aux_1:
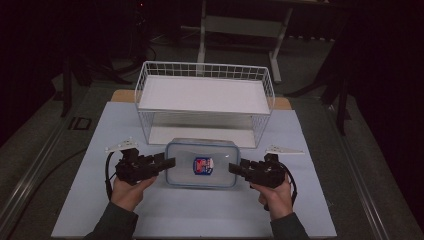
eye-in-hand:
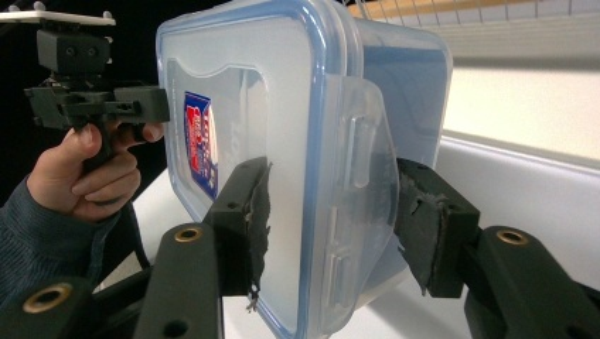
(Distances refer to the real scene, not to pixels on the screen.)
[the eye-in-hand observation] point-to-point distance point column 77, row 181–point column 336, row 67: 27 centimetres
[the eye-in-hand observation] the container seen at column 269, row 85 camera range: 10 centimetres
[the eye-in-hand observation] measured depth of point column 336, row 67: 7 centimetres
